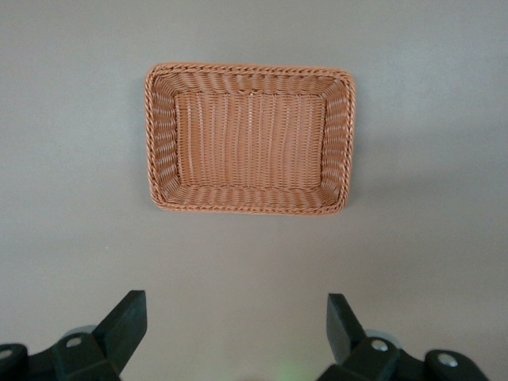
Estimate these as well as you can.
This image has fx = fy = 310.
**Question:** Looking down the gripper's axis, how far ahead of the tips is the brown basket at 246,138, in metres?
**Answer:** 0.42 metres or so.

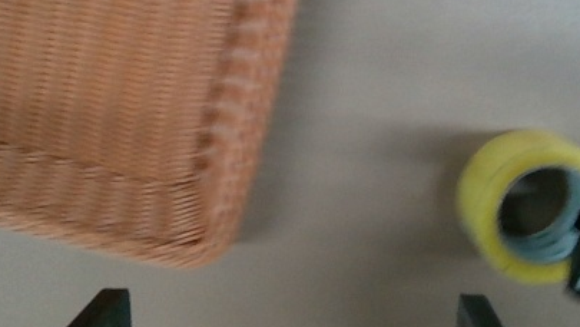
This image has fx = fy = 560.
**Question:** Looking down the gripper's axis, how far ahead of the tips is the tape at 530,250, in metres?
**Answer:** 0.26 metres or so.

